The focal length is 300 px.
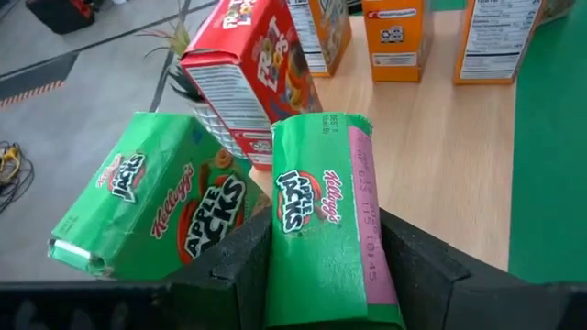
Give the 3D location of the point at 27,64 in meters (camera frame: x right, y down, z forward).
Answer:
(-2.815, -1.080, 3.078)

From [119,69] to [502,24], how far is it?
2891 millimetres

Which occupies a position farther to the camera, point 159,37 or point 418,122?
point 159,37

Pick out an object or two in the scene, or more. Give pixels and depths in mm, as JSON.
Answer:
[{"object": "shelf board", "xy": [441, 137], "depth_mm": 226}]

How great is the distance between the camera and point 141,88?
2.21 meters

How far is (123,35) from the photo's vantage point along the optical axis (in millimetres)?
2801

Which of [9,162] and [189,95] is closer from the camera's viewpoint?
[189,95]

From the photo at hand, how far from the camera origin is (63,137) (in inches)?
86.09

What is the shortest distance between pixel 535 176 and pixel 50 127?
9.728ft

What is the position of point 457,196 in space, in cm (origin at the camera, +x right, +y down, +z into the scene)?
(10.9, 1.9, 20.0)

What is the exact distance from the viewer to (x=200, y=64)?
15.9 cm

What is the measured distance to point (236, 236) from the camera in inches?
3.13

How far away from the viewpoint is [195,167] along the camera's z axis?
5.46 inches

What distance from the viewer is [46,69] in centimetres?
289.5

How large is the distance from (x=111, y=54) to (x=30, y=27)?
6.527 ft

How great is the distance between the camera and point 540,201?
0.32 meters

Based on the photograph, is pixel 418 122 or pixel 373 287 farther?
pixel 418 122

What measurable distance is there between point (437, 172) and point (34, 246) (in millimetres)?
2213
